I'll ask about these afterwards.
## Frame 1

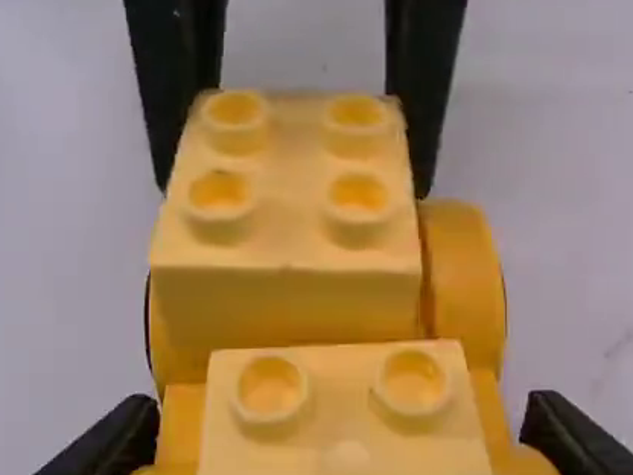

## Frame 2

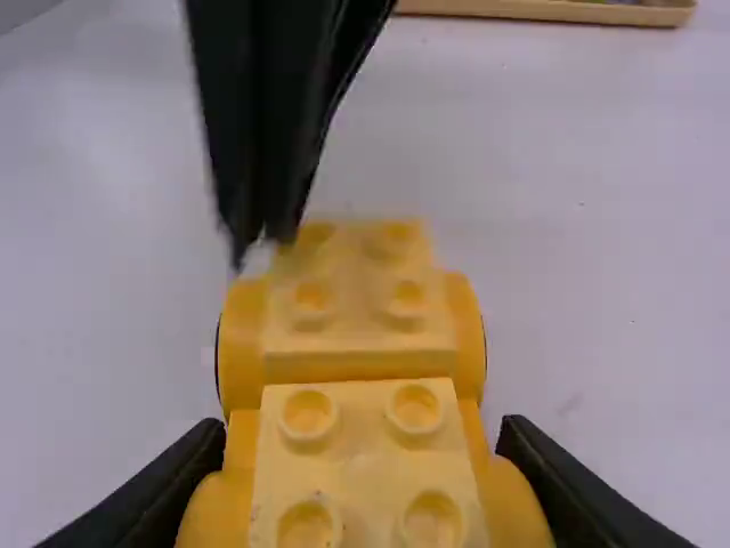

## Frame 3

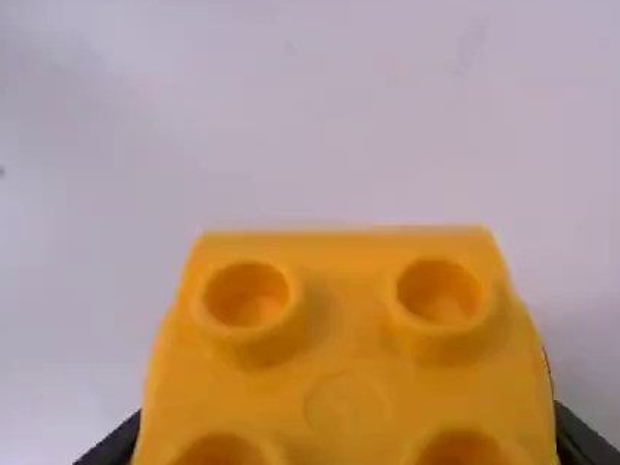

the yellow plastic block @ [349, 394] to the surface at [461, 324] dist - 1.5 centimeters.
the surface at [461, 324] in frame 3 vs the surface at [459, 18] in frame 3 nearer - The surface at [461, 324] in frame 3.
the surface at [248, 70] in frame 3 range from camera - 20.5 centimeters.
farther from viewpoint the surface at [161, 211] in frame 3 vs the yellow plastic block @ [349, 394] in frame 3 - The surface at [161, 211] in frame 3.
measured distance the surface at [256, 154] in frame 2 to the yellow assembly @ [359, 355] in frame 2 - 3.7 centimeters.
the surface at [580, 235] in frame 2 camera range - 17.1 centimeters.
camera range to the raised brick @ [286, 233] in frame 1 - 7.7 centimeters.
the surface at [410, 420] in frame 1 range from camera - 6.9 centimeters.
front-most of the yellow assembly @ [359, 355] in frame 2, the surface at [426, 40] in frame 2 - The yellow assembly @ [359, 355] in frame 2.
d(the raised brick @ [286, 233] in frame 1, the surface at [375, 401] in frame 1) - 2.3 centimeters.
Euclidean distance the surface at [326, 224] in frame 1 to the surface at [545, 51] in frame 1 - 15.9 centimeters.
